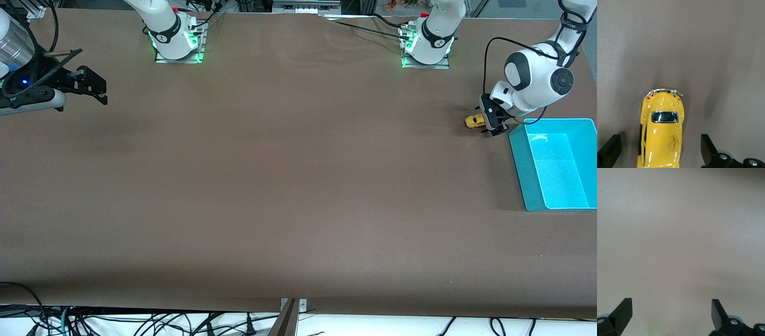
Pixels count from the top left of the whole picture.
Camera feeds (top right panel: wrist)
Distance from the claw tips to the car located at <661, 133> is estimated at 2.0 inches.
